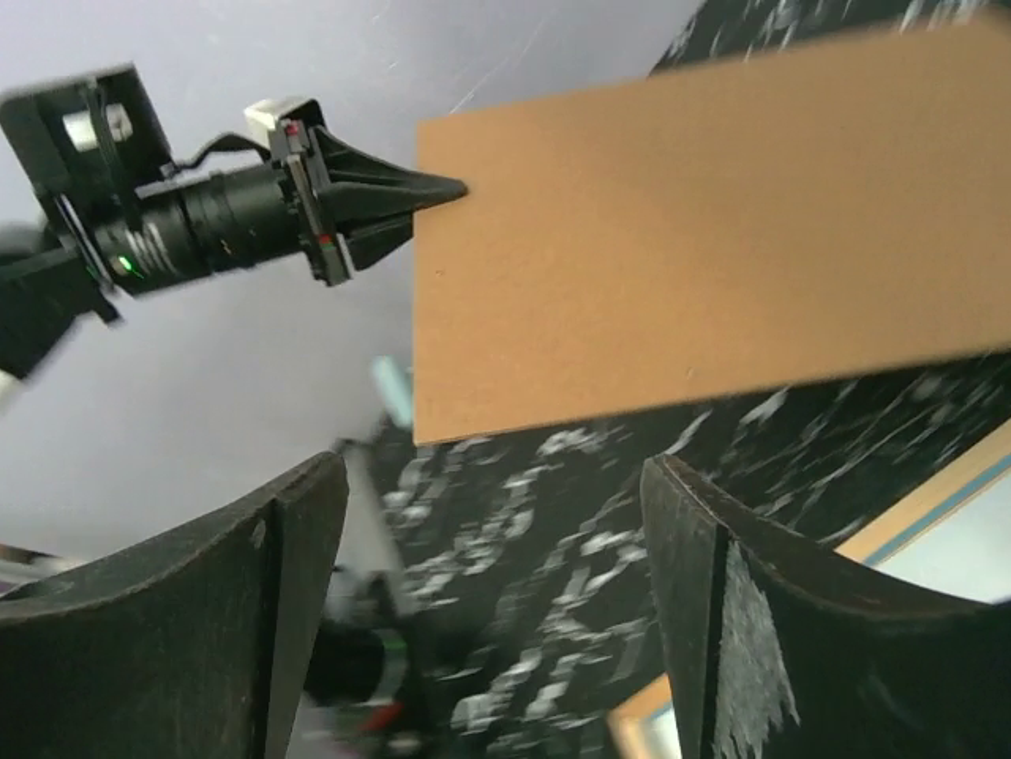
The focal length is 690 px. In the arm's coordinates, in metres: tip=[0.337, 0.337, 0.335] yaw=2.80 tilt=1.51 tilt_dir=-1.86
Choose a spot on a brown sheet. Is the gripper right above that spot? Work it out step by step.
Brown sheet: pixel (875, 201)
Where the gripper would land: (928, 687)
Error right in the picture ≈ 0.077 m (measured in the arm's xy plane; from this camera angle, the point appears left of the landing spot)
Error up in the picture ≈ 0.194 m
Picture right, in the arm's axes = (cos(yaw), sin(yaw)) = (cos(2.80), sin(2.80)) = (-0.942, 0.335)
Picture up, in the arm's axes = (-sin(yaw), cos(yaw)) = (-0.335, -0.942)
Move = error right · picture right + error up · picture up = 0.077 · (-0.942, 0.335) + 0.194 · (-0.335, -0.942) = (-0.138, -0.157) m
Target = tip + move = (0.337, 0.337) + (-0.138, -0.157) = (0.199, 0.180) m
Distance to move = √((-0.138)² + (-0.157)²) = 0.209 m
Lined up (within 0.02 m)? 0.209 ≥ 0.02, so no
